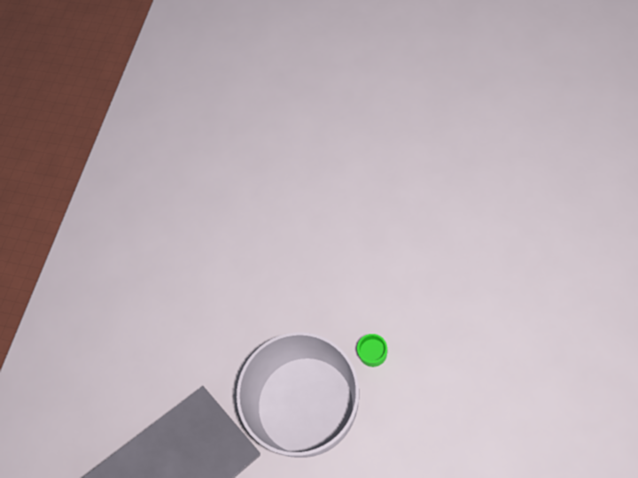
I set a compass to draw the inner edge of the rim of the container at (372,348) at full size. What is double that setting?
3.2 centimetres

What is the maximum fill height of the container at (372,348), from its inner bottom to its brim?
1.7 centimetres

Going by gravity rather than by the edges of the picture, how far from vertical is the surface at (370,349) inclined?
90°

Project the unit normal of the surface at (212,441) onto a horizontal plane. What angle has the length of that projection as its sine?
14°

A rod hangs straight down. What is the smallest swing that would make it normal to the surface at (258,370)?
84°

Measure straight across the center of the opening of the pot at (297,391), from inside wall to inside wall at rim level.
13.2 centimetres

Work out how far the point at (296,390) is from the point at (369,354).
10.2 centimetres

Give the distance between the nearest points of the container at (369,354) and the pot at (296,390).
2.3 centimetres

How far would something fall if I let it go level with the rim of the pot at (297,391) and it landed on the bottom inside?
7.7 centimetres

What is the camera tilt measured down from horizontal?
65°

